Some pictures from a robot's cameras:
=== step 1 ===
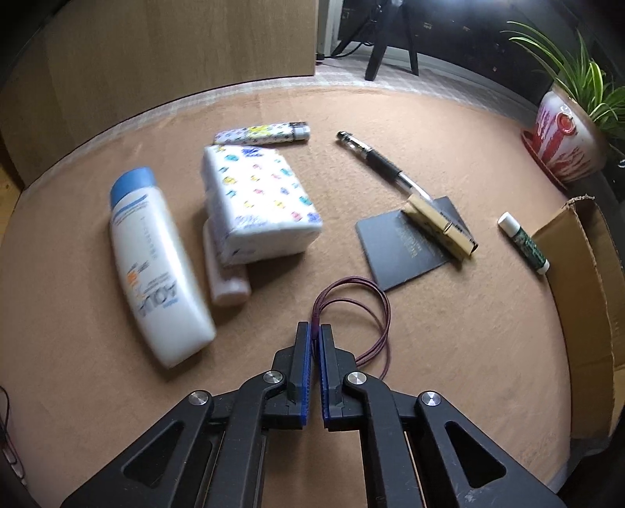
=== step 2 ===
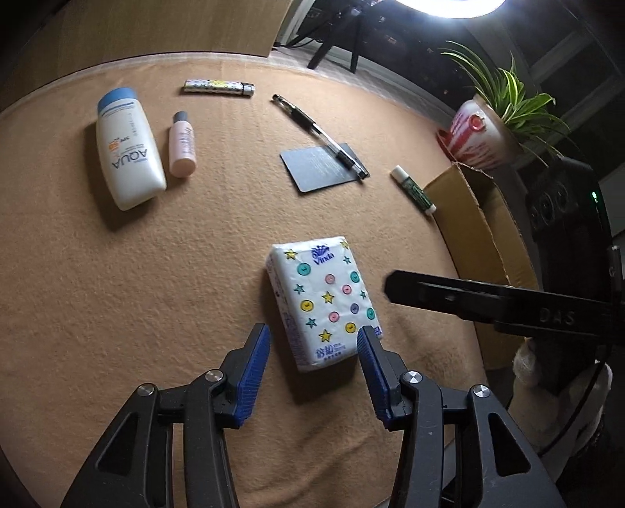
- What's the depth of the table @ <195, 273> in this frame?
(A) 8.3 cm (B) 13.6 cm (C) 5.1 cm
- (B)
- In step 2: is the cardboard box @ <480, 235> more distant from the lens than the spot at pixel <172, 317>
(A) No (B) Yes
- (B)
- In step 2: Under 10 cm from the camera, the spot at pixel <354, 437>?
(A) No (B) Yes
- (A)
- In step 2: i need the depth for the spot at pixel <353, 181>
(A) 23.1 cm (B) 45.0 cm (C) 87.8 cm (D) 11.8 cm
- (A)
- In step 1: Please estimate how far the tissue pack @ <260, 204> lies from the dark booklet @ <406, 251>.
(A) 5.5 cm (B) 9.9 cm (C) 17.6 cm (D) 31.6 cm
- (B)
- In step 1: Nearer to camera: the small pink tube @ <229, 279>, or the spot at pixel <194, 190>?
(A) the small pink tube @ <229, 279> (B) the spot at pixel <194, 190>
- (A)
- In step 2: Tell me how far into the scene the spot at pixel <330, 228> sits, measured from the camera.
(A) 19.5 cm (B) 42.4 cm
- (A)
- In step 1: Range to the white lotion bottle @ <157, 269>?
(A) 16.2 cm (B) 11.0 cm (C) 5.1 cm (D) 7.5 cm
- (B)
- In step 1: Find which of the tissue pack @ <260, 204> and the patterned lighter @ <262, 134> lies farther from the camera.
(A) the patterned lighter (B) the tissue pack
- (A)
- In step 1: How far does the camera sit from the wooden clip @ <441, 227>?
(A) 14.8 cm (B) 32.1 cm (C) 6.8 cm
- (A)
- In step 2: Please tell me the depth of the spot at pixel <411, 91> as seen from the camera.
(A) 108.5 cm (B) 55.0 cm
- (B)
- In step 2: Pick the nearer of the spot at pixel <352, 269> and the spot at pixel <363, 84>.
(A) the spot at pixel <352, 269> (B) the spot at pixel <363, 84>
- (A)
